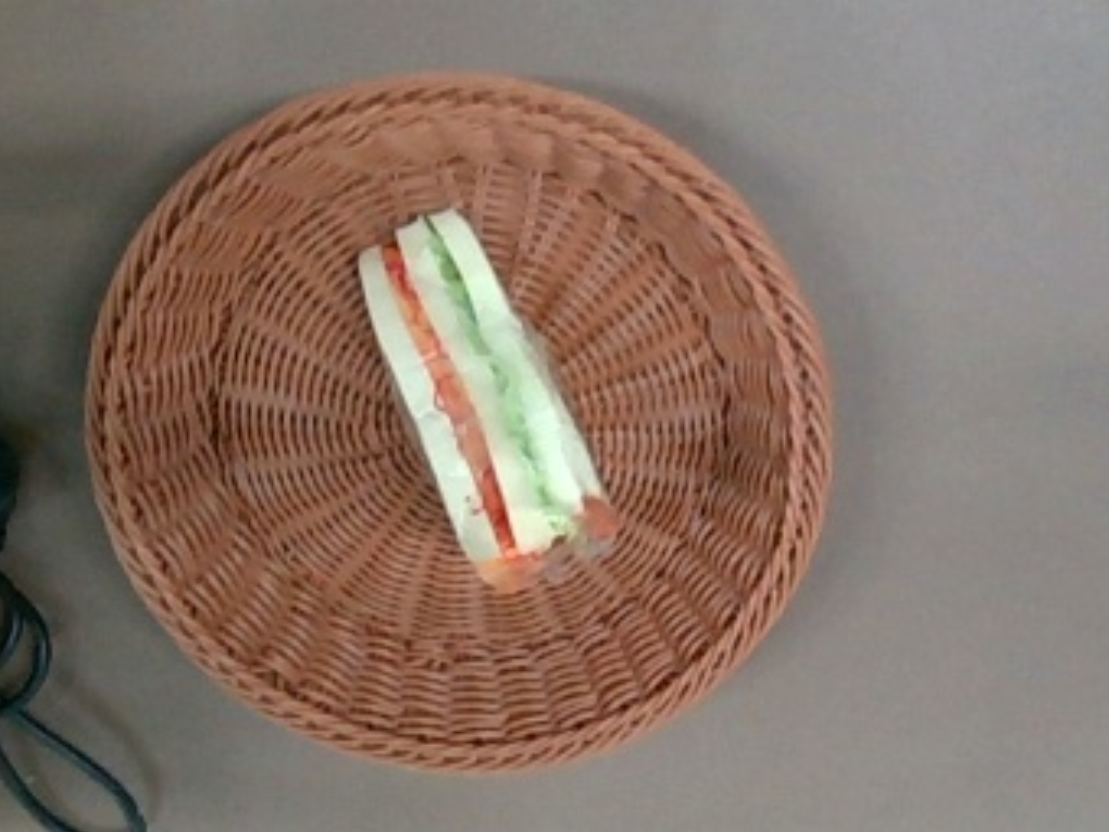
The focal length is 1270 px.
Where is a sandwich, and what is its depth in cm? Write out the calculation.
Pixel: (507, 451)
Opposite edges: (411, 427), (551, 370)
Apparent size = sqrt((551 - 411)^2 + (427 - 370)^2) = 151 px
Physical size ≈ 5.4 cm
Depth = focal length * physical size / apparent size = 1270 * 5.4 / 151 = 45.4 cm
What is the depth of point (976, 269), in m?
0.527
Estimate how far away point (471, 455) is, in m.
0.445
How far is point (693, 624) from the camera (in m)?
0.540
